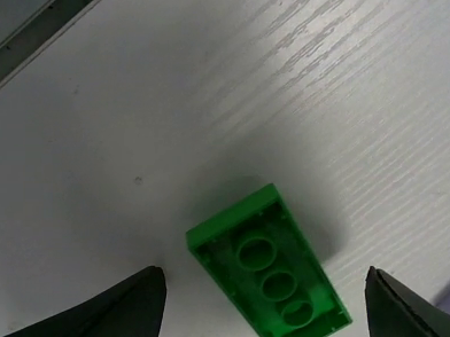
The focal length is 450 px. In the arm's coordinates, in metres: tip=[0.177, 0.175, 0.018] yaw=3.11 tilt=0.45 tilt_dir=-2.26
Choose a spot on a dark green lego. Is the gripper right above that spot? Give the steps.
Dark green lego: at (253, 249)
Spot straight below the gripper: (263, 276)
Gap right in the picture ≈ -0.003 m
Gap up in the picture ≈ 0.011 m
Picture right, in the arm's axes = (cos(yaw), sin(yaw)) = (cos(3.11), sin(3.11)) = (-1.000, 0.032)
Picture up, in the arm's axes = (-sin(yaw), cos(yaw)) = (-0.032, -1.000)
Move = gap right · picture right + gap up · picture up = -0.003 · (-1.000, 0.032) + 0.011 · (-0.032, -1.000) = (0.003, -0.011) m
New position = tip + move = (0.177, 0.175) + (0.003, -0.011) = (0.180, 0.164) m
Length of the move = √(0.003² + (-0.011)²) = 0.011 m
Lined up (within 0.02 m)? 0.011 < 0.02, so yes
